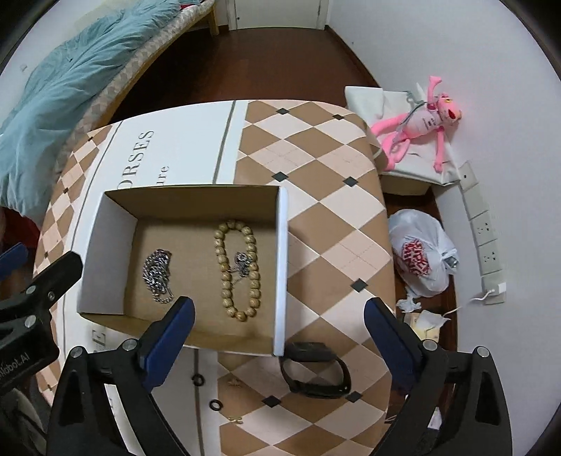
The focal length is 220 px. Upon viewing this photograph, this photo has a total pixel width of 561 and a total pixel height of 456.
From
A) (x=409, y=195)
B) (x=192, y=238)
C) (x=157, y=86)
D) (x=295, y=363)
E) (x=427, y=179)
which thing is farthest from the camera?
(x=157, y=86)

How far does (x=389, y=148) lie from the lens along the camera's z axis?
541 mm

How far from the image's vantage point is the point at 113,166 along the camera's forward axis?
0.811 feet

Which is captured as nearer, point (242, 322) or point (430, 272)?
point (242, 322)

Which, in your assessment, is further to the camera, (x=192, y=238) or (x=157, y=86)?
(x=157, y=86)

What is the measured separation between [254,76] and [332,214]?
120.2 cm

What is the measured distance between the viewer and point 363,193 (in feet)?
0.774

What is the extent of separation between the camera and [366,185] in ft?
0.784

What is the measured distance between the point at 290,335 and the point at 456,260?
23.44 inches

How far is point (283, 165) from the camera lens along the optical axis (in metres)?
0.246

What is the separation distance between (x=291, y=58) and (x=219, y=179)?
56.53 inches

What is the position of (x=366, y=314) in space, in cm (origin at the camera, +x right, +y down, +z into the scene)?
(4.8, 4.1, 10.5)

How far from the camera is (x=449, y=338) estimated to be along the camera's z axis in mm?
520

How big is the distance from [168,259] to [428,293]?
0.703 meters

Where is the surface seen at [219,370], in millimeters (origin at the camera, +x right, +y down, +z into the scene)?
(-57, 126, 175)

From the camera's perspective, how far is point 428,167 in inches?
21.98

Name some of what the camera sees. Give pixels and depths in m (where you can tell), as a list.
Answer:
- plastic bag [421,260]: 0.478 m
- box [189,200]: 0.178 m
- pink plush toy [417,130]: 0.539 m
- bunched silver chain [158,274]
- black watch [314,368]: 0.178 m

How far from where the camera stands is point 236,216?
20.6cm
